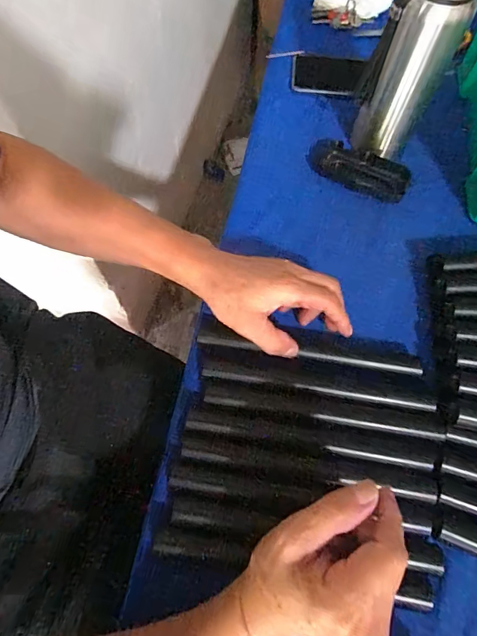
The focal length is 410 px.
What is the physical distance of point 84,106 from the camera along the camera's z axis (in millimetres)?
610

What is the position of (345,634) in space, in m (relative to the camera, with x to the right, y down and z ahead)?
(0.058, 0.170, 0.230)

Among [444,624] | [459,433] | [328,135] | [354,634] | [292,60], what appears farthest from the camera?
[292,60]

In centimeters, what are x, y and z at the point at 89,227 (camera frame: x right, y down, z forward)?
(-13.9, -8.5, 38.1)

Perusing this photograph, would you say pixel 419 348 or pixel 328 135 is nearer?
pixel 419 348

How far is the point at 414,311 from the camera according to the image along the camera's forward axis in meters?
0.425

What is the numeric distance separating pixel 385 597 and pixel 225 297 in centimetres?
24.0

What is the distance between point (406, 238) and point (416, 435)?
22.5 cm

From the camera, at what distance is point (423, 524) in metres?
0.350

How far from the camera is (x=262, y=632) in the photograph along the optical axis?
0.893ft

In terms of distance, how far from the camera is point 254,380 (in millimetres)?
398

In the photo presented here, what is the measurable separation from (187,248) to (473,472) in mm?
324

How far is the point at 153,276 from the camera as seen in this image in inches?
46.29

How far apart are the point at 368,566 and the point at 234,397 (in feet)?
0.604

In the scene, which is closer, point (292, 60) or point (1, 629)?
point (1, 629)

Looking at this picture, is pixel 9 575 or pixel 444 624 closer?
pixel 444 624

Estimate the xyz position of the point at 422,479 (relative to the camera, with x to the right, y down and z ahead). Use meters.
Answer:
(0.159, 0.139, 0.365)

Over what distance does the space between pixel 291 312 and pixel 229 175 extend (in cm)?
109.3

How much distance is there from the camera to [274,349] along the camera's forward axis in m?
0.384

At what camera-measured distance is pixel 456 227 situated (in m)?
0.484

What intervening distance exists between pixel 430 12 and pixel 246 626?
1.690ft

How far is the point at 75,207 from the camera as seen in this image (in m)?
0.376

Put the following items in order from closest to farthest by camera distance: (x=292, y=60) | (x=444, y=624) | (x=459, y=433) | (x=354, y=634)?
(x=354, y=634) < (x=444, y=624) < (x=459, y=433) < (x=292, y=60)
